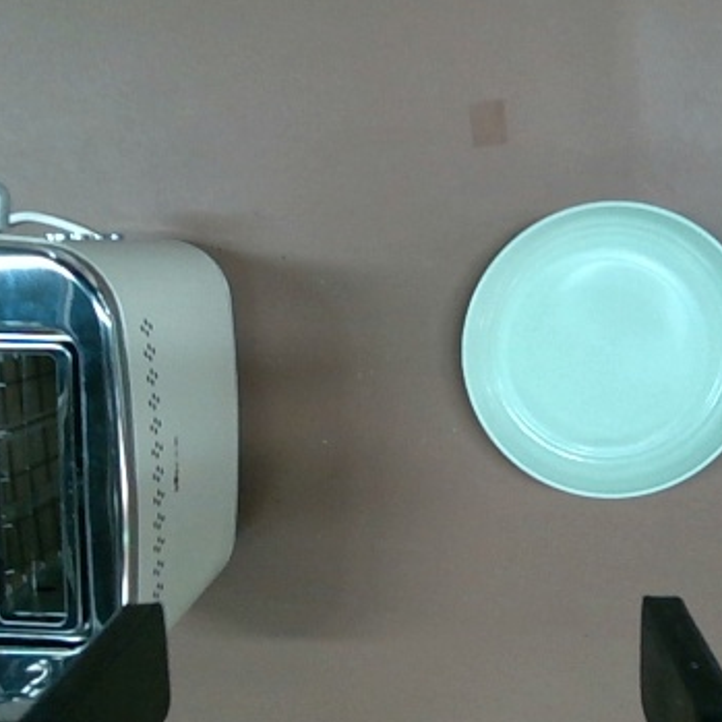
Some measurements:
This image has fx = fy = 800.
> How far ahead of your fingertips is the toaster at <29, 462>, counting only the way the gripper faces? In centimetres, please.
24.4 cm
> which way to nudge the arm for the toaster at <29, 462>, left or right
left
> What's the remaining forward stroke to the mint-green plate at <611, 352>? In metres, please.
0.385 m
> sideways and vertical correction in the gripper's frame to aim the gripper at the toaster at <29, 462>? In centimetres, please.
left: 21.1 cm, down: 3.5 cm
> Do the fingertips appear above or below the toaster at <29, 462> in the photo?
below
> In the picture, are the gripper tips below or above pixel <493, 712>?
above
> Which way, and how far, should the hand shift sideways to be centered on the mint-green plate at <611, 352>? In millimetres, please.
right: 113 mm
